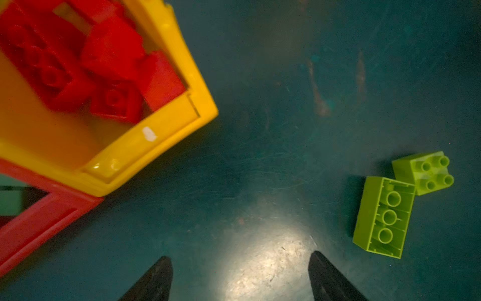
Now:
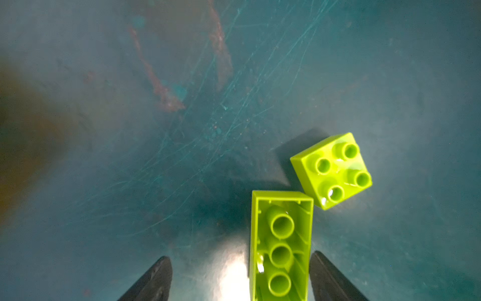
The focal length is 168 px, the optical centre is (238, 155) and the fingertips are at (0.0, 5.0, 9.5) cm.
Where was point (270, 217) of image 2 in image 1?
[385, 192]
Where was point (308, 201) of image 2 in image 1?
[413, 186]
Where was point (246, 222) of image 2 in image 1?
[355, 197]
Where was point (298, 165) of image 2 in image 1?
[402, 165]
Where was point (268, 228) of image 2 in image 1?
[384, 199]
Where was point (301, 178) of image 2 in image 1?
[403, 173]
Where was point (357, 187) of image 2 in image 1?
[444, 184]
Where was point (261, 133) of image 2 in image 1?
[375, 141]
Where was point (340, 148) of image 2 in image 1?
[437, 158]
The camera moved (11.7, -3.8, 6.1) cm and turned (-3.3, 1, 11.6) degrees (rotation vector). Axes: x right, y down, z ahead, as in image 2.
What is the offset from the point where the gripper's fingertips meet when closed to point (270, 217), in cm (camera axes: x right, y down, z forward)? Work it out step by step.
In image 1: (385, 192)
Lens distortion: small
Without the rotation = (385, 192) rotated by (3.3, -1, -11.6) degrees = (382, 152)
Disparity in x = 382 - 270 = 112 px
Pixels from centre = 382 - 238 = 144 px
Depth = (focal length * move right - pixels from centre * move ahead) / disparity = (168 * 11.7 - 144 * 6.1) / 112 = (1965.6 - 878.4) / 112 = 1087.2 / 112 = 9.7 cm
Right of the camera ~ 1.8 cm
Down from the camera ~ 3.3 cm
Offset = (right, down, depth) - fingertips = (1.8, 3.3, 9.7) - (0.0, 5.0, 9.5) = (1.8, -1.7, 0.2) cm
If I closed now, would that point be between the fingertips? maybe
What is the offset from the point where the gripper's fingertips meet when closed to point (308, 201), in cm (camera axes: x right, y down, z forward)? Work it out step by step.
In image 1: (413, 186)
Lens distortion: small
Without the rotation = (413, 186) rotated by (3.3, -1, -11.6) degrees = (408, 141)
Disparity in x = 408 - 308 = 100 px
Pixels from centre = 408 - 238 = 170 px
Depth = (focal length * move right - pixels from centre * move ahead) / disparity = (168 * 11.7 - 170 * 6.1) / 100 = (1965.6 - 1037) / 100 = 928.6 / 100 = 9.3 cm
Right of the camera ~ 3.8 cm
Down from the camera ~ 2.4 cm
Offset = (right, down, depth) - fingertips = (3.8, 2.4, 9.3) - (0.0, 5.0, 9.5) = (3.8, -2.6, -0.2) cm
If I closed now, would that point be between the fingertips? no
